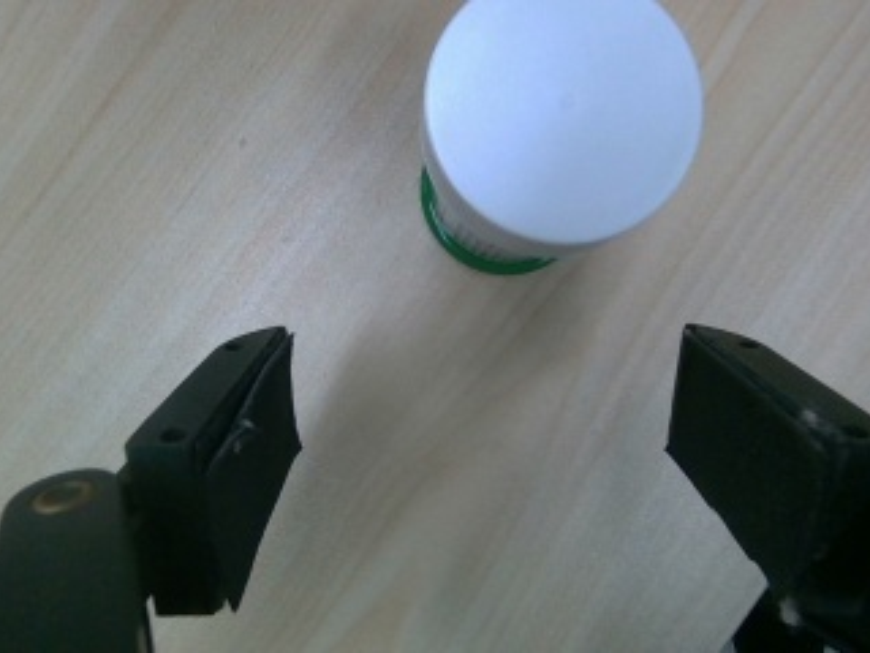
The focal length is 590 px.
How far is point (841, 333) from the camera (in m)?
0.146
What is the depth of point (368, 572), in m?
0.141
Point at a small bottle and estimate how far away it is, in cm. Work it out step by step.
Pixel: (564, 88)
Edges: (422, 137), (697, 137)
Size in the image = 697 - 422 = 275 px
True size ≈ 3.9 cm
Depth = focal length × true size / size in the image = 590 × 3.9 / 275 = 8.4 cm
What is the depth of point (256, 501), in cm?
8.2
